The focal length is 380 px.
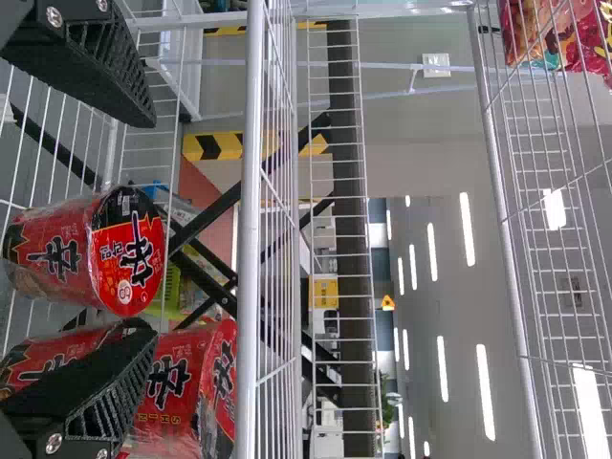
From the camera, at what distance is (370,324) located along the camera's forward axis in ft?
1.561

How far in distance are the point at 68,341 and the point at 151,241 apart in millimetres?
134

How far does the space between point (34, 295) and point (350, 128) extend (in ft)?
1.394

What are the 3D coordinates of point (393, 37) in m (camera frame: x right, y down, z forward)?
(0.386, -0.882, 1.739)

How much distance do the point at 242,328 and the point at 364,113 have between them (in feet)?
5.094

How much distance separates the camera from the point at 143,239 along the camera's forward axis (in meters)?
0.429

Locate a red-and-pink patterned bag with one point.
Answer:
(559, 33)

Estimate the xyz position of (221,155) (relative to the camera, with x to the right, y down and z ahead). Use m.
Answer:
(-0.401, -0.325, 1.703)

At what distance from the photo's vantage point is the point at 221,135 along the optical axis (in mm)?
1702

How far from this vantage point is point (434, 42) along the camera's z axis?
1709mm

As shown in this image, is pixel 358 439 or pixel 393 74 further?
pixel 393 74

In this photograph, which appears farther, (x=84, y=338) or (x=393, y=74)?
(x=393, y=74)

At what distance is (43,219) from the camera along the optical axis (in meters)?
0.368

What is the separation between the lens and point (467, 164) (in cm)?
186.4

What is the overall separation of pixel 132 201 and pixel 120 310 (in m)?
0.117

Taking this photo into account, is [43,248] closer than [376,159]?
Yes

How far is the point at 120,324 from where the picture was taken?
1.265 ft

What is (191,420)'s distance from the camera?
1.011 feet
